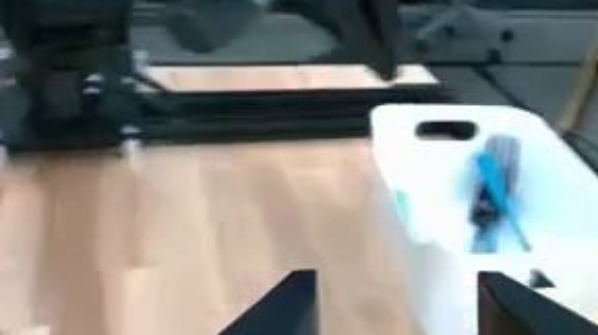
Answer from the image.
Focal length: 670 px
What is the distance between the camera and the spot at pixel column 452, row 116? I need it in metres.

The depth is 0.541 metres.

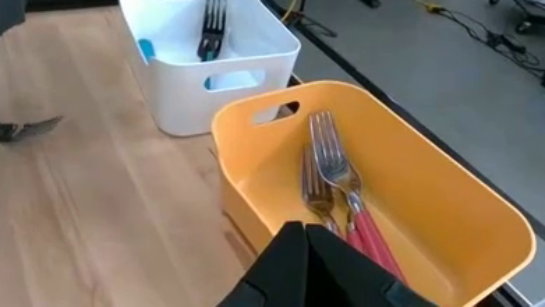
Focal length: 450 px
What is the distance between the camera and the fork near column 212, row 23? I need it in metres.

The depth is 0.530 metres.

